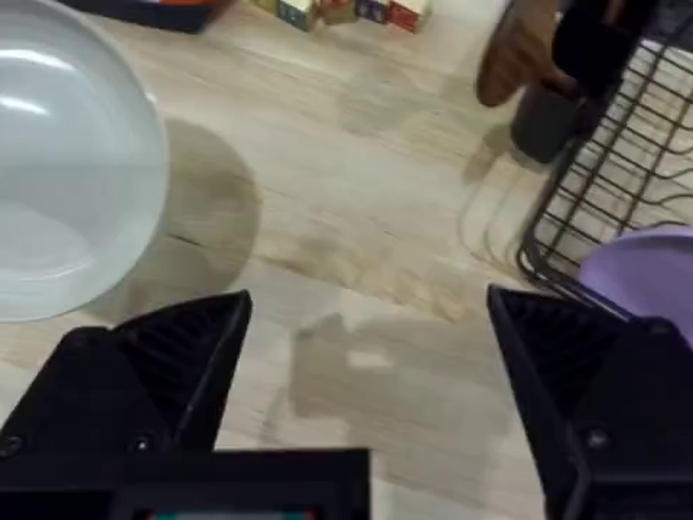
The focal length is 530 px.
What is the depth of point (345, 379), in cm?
43.2
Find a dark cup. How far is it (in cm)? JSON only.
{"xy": [550, 123], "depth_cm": 38.4}
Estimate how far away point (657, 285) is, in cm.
38.9
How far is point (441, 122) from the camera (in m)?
0.479
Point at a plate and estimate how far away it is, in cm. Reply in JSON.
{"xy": [18, 172], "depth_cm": 29.7}
